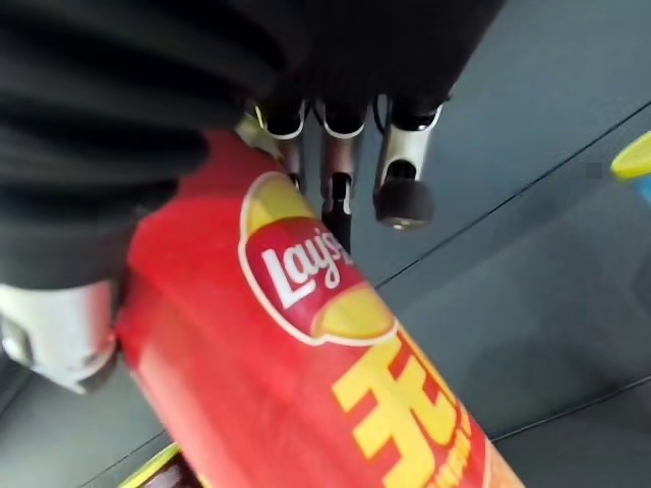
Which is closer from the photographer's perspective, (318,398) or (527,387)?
(318,398)

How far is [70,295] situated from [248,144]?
0.185ft

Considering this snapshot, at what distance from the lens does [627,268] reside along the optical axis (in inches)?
11.58

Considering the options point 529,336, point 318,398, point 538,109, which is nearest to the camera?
point 318,398

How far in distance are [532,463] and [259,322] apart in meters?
0.410

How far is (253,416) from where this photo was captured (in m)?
0.069

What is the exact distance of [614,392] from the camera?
31.6cm

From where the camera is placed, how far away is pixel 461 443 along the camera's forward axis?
7.8 centimetres

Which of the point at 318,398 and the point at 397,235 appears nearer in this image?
the point at 318,398

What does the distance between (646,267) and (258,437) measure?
0.386 meters

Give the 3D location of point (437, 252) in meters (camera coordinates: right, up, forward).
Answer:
(0.144, 0.008, 0.363)

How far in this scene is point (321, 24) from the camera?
0.177 ft

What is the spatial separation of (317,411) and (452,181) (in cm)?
33.5

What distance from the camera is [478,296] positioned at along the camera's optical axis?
0.354 meters

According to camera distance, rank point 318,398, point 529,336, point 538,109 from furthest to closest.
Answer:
point 529,336, point 538,109, point 318,398

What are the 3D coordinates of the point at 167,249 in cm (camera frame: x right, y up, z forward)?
(-3.4, 0.2, 7.6)

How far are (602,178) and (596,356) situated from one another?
172 mm

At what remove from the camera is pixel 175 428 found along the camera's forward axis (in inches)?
3.04

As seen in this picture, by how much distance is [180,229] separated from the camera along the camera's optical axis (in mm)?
76

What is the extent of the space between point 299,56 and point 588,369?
41.3 cm

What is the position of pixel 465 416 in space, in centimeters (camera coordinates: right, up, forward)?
(4.1, -4.1, 8.5)

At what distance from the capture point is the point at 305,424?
0.220ft

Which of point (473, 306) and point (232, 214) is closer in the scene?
point (232, 214)
